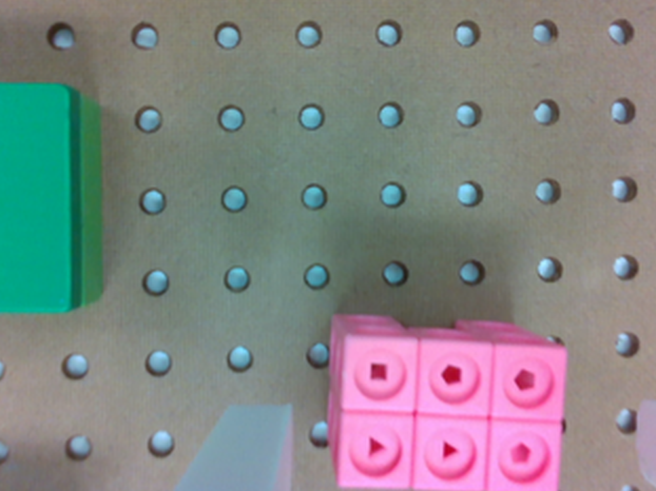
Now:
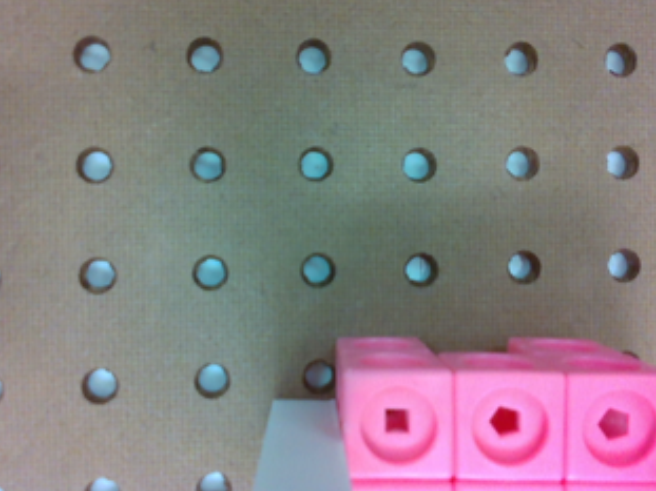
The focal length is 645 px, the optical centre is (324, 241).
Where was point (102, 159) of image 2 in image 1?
[238, 194]
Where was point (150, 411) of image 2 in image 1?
[276, 377]
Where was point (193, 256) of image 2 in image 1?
[304, 264]
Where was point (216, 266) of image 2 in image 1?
[320, 271]
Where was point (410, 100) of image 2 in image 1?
[463, 145]
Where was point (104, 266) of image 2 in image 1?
[240, 272]
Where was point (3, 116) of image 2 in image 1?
[168, 165]
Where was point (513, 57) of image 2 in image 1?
[540, 111]
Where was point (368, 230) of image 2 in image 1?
[432, 243]
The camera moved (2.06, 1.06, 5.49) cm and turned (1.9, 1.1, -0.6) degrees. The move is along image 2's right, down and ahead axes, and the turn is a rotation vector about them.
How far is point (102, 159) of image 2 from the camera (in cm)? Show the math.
Match in image 1: (238, 194)
Lens distortion: small
Without the rotation = (238, 194) rotated by (-1.9, -1.1, 0.6) degrees = (226, 214)
Shift in x = 226 − 102 = 124 px
Pixels from centre = 226 − 324 = -98 px
Depth = (focal length × move right − pixels from centre × move ahead) ÷ shift = (645 × 2.06 − (-98) × 5.49) ÷ 124 = (1328.7 − (-538.02)) ÷ 124 = 1866.72 ÷ 124 = 15.1 cm
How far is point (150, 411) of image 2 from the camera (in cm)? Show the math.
Match in image 1: (276, 377)
Lens distortion: small
Without the rotation = (276, 377) rotated by (-1.9, -1.1, 0.6) degrees = (262, 399)
Shift in x = 262 − 150 = 112 px
Pixels from centre = 262 − 324 = -62 px
Depth = (focal length × move right − pixels from centre × move ahead) ÷ shift = (645 × 2.06 − (-62) × 5.49) ÷ 112 = (1328.7 − (-340.38)) ÷ 112 = 1669.08 ÷ 112 = 14.9 cm
